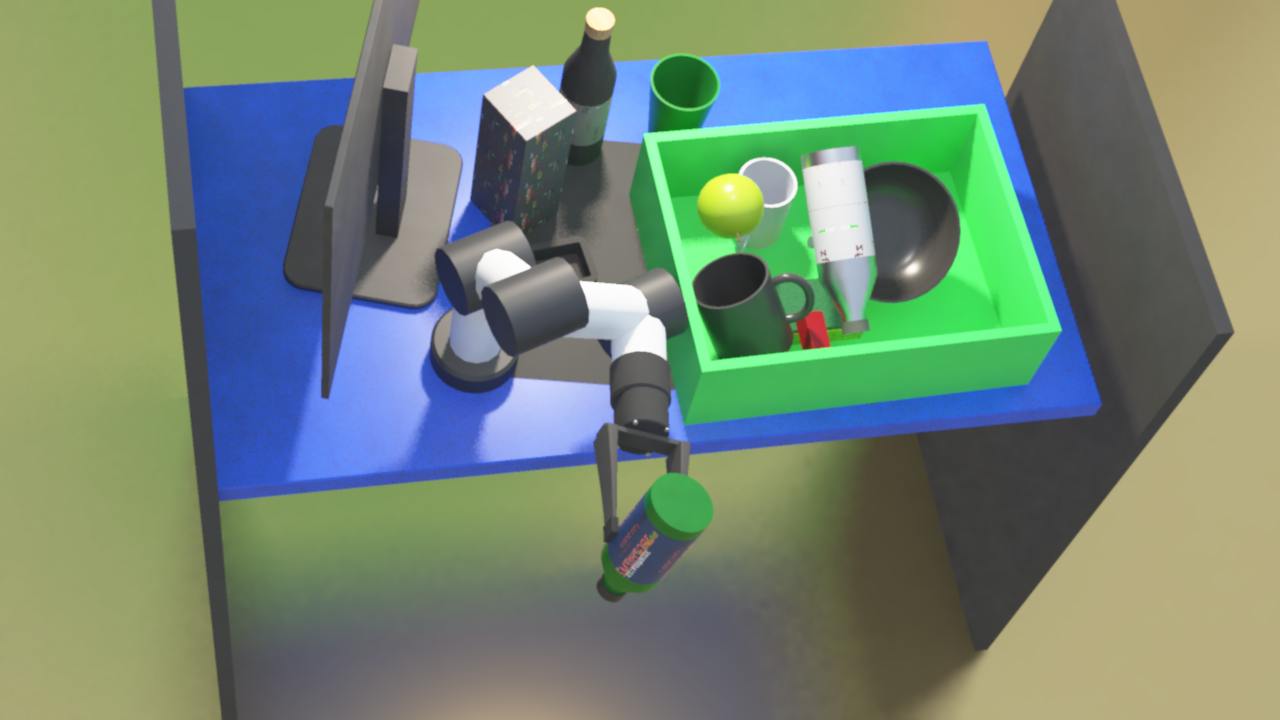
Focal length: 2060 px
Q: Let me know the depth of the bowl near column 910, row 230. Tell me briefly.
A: 7.6 feet or so.
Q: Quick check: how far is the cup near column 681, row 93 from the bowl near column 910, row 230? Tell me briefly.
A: Around 1.0 feet, point to point.
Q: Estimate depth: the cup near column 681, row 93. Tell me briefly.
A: 7.8 feet from the camera.
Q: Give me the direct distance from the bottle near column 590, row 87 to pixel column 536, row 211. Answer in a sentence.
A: It's about 0.5 feet.
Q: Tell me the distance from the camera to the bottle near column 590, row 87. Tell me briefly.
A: Close to 7.4 feet.
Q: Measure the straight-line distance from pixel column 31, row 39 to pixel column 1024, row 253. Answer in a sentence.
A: I get 5.8 feet.
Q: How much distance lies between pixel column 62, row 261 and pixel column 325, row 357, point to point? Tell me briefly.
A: Straight line: 4.0 feet.
